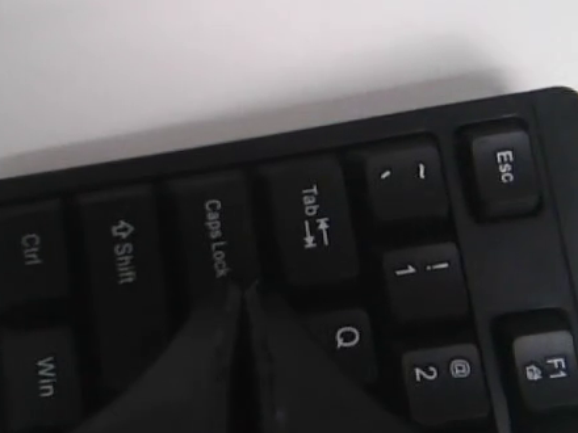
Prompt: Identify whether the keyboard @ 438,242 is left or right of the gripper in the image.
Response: right

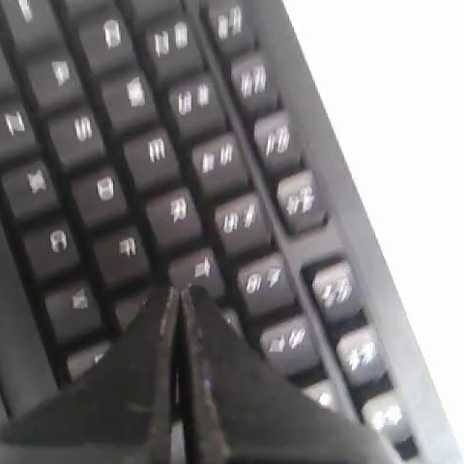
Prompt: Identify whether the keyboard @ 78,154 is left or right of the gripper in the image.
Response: left

